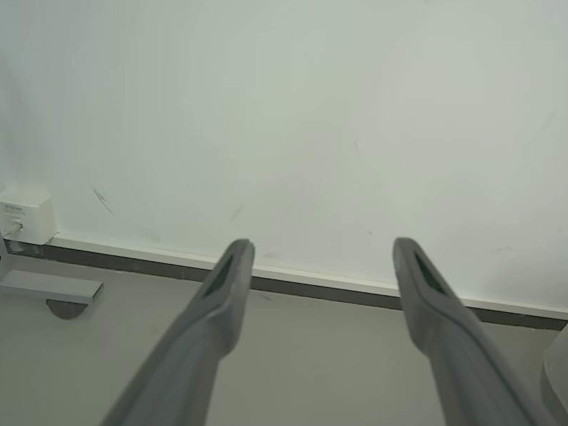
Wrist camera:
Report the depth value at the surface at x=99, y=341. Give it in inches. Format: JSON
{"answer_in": 24.8}

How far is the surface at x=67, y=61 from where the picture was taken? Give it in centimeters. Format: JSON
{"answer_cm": 58.5}

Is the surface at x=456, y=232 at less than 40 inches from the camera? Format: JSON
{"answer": true}

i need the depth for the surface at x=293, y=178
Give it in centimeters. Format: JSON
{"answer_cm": 65.4}

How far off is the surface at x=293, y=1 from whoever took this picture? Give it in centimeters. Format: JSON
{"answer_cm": 51.4}

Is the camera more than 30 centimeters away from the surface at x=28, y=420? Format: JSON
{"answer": true}

